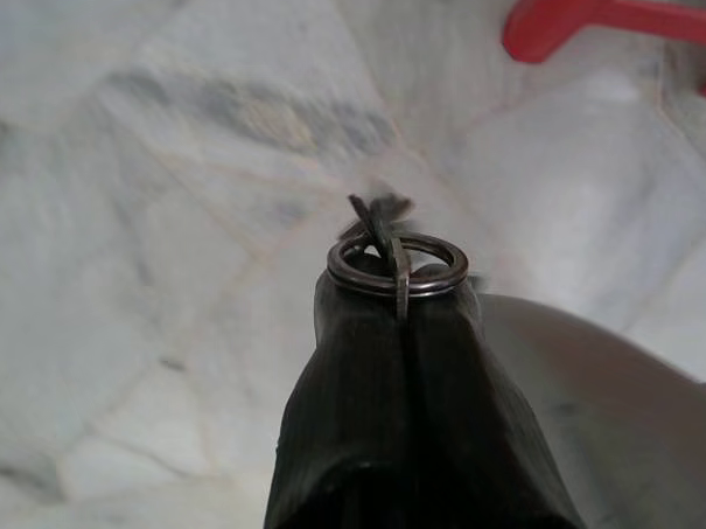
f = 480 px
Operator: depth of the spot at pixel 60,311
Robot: I'd say 647 millimetres.
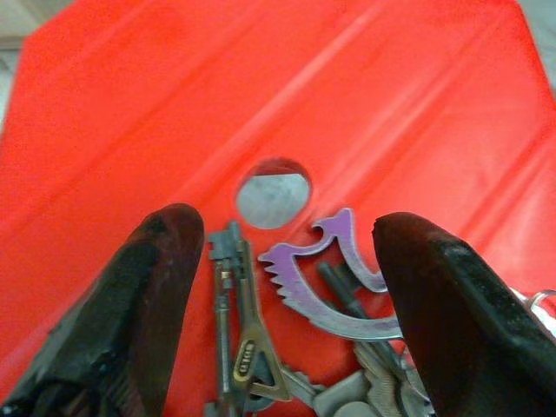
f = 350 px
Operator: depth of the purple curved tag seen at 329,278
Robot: I'd say 126 millimetres.
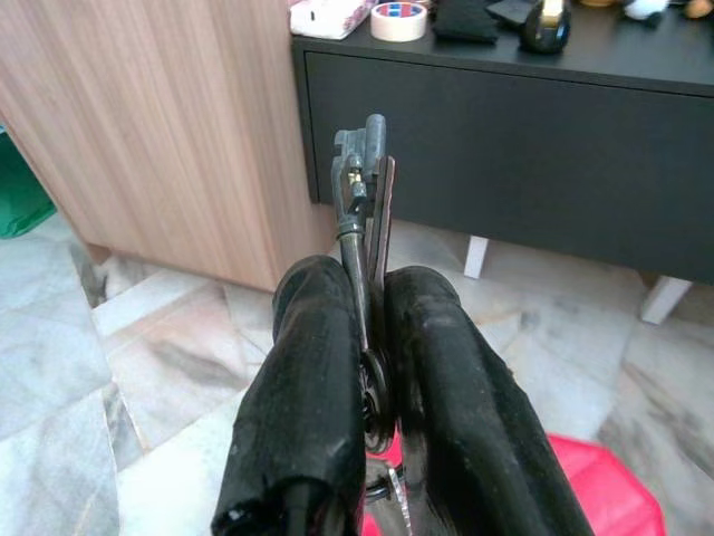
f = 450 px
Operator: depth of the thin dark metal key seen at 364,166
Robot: I'd say 119 millimetres.
